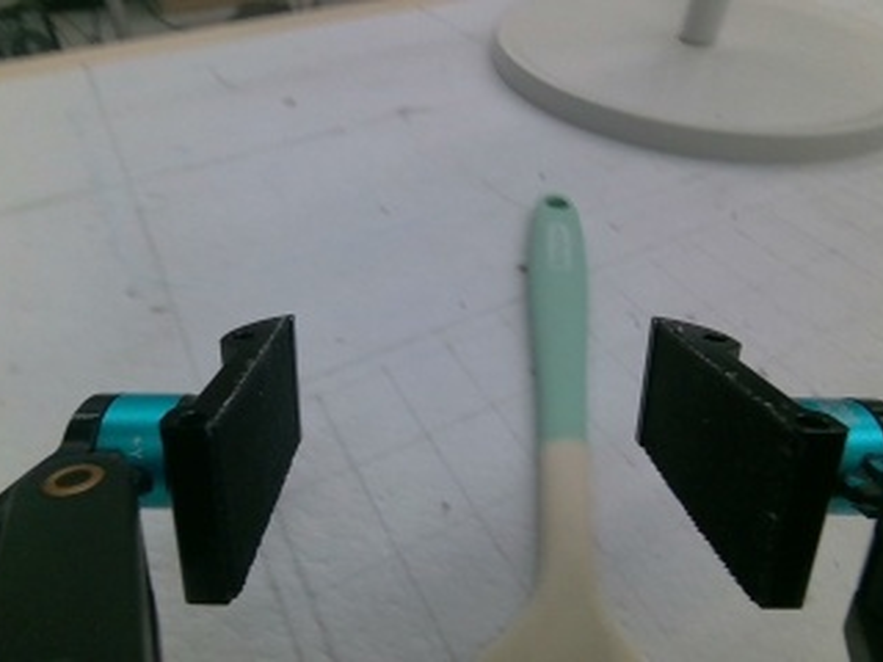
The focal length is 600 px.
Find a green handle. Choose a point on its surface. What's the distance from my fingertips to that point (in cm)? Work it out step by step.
Where the fingertips would meet: pixel (468, 363), depth ≈ 11.2 cm
Green handle: pixel (558, 271), depth ≈ 19.1 cm
Forward = object depth - fingertip depth = 19.1 - 11.2 = 7.9 cm
Right of the fingertips ≈ 3.6 cm
Down from the fingertips ≈ -2.5 cm
Distance = √(forward² + right² + down²) = √(7.9² + 3.6² + (-2.5)²) = 9.0 cm
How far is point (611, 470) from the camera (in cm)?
14.2
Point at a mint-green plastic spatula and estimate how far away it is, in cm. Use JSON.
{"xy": [561, 630], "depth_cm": 11.5}
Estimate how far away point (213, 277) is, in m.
0.192
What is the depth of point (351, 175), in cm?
23.4
